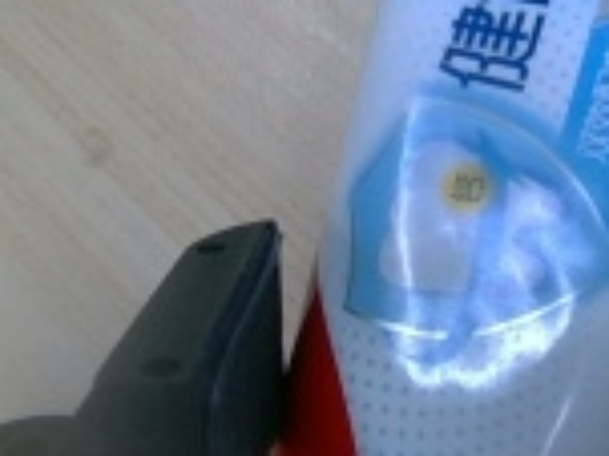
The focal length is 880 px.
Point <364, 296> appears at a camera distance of 0.095 metres.
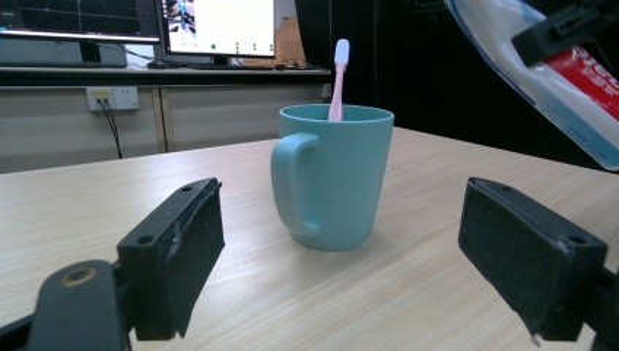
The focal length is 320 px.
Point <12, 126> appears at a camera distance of 1.075 metres.
